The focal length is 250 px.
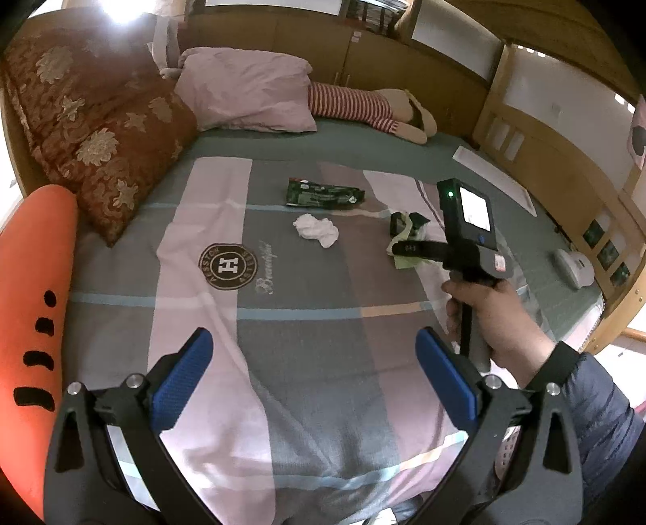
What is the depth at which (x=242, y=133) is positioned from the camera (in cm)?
63.8

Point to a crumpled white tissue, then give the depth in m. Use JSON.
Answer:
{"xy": [316, 229], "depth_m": 0.373}

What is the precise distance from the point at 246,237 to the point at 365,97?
895 millimetres

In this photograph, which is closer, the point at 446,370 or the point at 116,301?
the point at 446,370

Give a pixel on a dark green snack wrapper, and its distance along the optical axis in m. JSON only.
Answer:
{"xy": [325, 194], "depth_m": 0.429}

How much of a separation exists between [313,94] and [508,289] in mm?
932

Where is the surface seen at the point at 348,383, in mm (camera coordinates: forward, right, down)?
(247, 38, 135)

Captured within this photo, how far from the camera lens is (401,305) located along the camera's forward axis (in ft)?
1.09

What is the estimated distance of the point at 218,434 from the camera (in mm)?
183

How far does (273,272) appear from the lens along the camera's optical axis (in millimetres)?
332

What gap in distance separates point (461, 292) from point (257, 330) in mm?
231

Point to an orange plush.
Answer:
(32, 283)

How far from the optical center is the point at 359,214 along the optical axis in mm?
457

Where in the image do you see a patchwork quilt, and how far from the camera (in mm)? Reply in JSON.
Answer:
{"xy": [283, 307], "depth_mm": 299}

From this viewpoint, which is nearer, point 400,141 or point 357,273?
point 357,273

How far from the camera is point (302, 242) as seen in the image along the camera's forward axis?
0.38 m

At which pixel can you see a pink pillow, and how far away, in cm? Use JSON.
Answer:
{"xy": [246, 93], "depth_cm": 62.3}

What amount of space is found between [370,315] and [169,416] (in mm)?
280

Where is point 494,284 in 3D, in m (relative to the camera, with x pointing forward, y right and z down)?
(0.218, 0.198, 0.026)

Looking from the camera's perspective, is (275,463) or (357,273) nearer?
(275,463)

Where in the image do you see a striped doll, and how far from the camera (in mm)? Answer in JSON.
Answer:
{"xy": [363, 105], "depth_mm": 874}

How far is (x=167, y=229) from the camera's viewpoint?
337mm

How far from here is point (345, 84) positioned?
1.07 m
